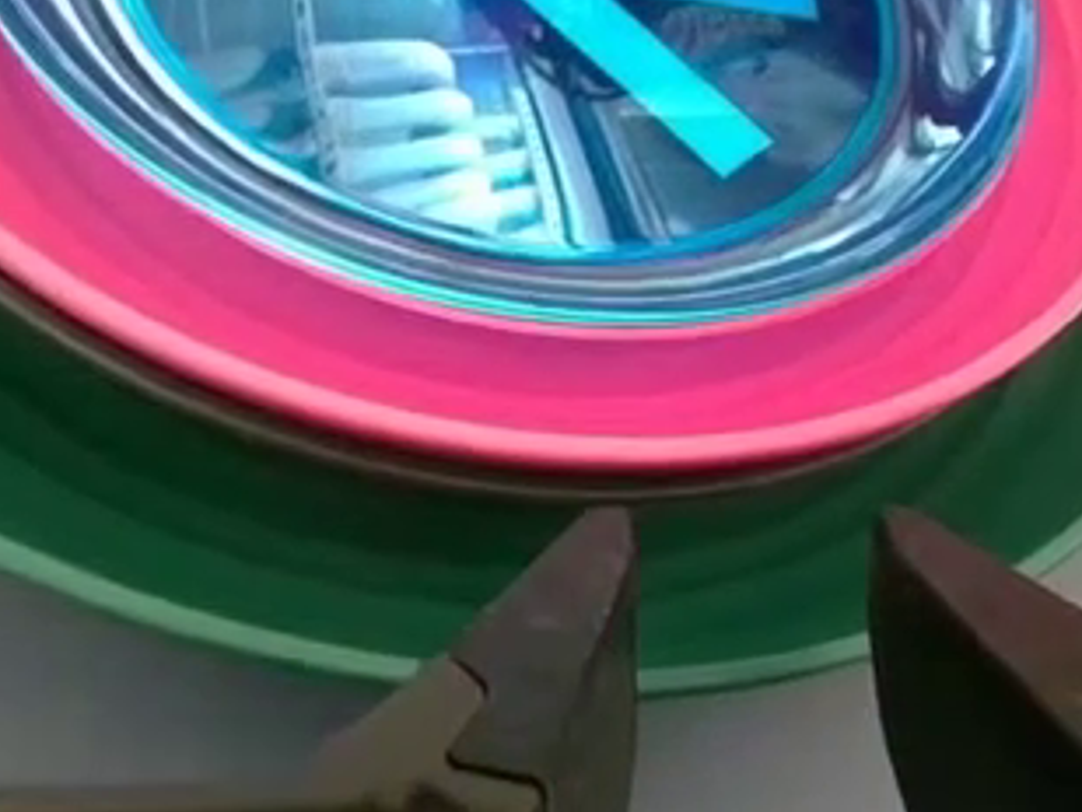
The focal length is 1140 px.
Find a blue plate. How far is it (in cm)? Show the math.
Pixel: (558, 29)
Endpoints: (15, 43), (1034, 43)
Size in pixels = 1034 - 15 = 1019 px
Physical size: about 13.2 cm
Distance = focal length * physical size / size in pixels = 1140 * 13.2 / 1019 = 14.8 cm
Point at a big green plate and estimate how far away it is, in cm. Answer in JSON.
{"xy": [309, 565], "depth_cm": 11.7}
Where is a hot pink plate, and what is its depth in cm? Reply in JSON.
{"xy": [775, 390], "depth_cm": 12.9}
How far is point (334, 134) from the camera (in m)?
0.136
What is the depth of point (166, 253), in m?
0.120
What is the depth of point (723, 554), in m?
0.131
